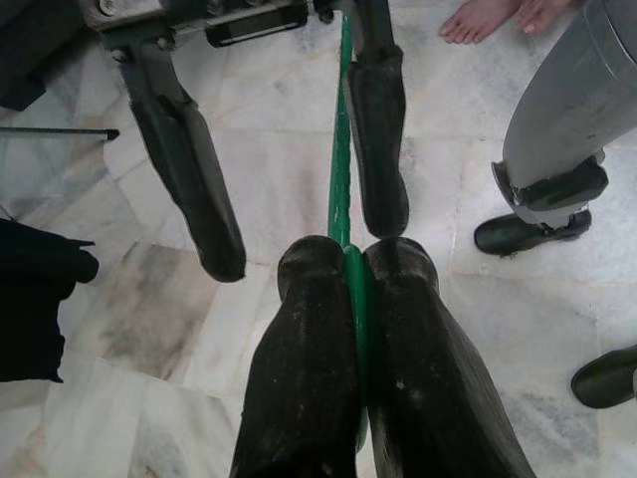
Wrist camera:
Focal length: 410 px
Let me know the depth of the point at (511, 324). 27.7 in
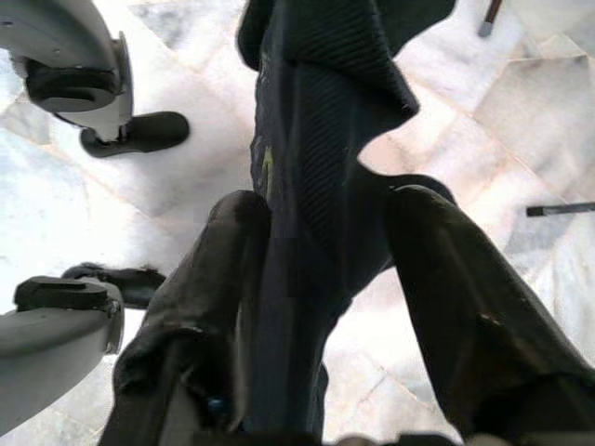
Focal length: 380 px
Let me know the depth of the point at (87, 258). 25.6 in
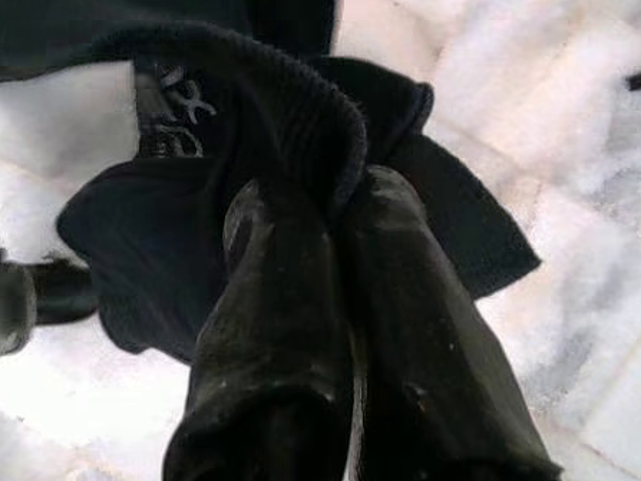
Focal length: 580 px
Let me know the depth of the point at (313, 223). 2.8 in
